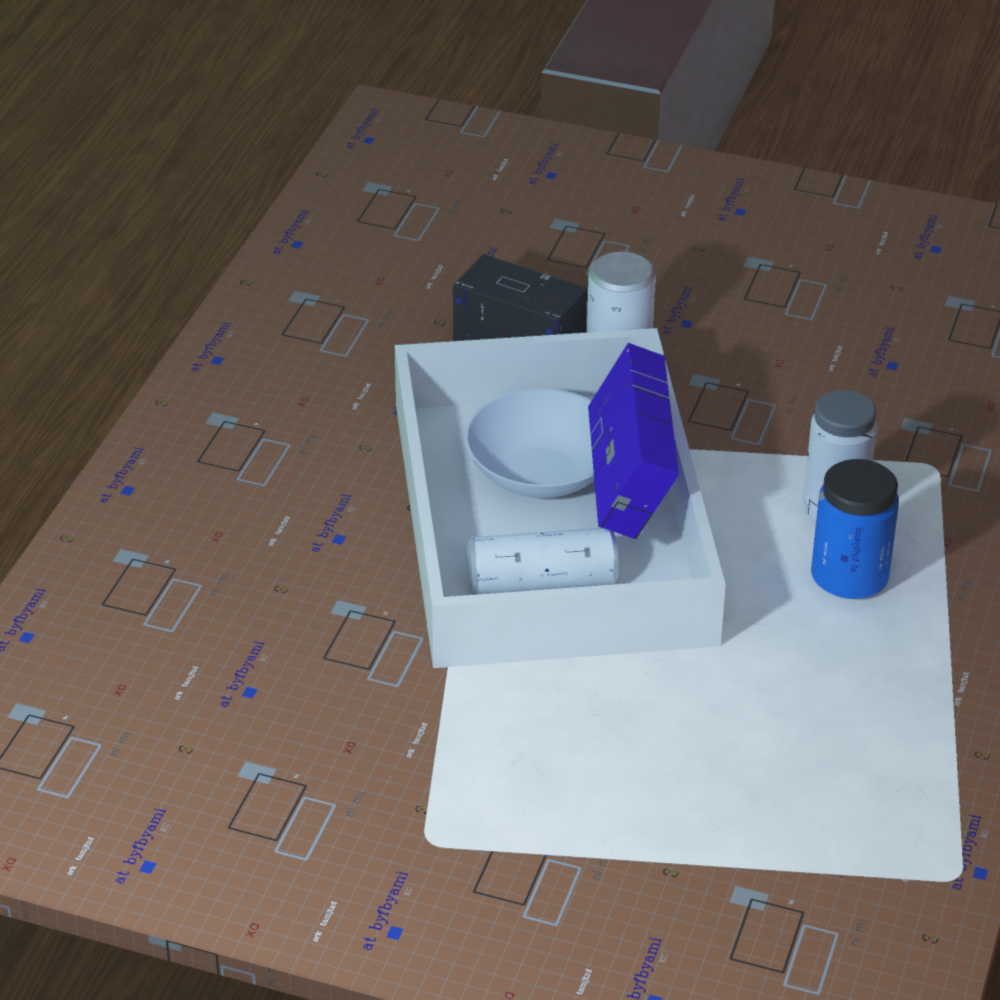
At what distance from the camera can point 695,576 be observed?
2497 millimetres

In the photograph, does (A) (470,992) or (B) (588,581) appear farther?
(B) (588,581)

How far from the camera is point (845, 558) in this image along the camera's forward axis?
2463 millimetres

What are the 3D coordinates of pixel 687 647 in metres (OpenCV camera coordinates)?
(0.169, 0.133, 2.448)

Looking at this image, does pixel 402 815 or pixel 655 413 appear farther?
pixel 655 413

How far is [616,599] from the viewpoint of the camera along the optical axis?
2.399 m

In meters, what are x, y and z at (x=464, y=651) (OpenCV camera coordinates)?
(-0.032, 0.135, 2.419)

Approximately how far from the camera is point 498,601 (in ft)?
7.823

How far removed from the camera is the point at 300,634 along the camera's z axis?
2.460 m

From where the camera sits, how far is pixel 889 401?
2.726m

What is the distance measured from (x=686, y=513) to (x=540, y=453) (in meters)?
0.192

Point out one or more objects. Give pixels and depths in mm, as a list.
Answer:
- jar (855, 529): 2439 mm
- box (515, 303): 2721 mm

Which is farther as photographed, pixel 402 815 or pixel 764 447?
pixel 764 447

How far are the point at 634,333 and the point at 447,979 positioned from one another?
0.777 metres

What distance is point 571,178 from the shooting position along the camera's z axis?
9.933ft

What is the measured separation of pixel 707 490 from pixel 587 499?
0.385 feet

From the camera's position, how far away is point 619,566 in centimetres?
252.9

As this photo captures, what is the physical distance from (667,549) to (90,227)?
1.779m
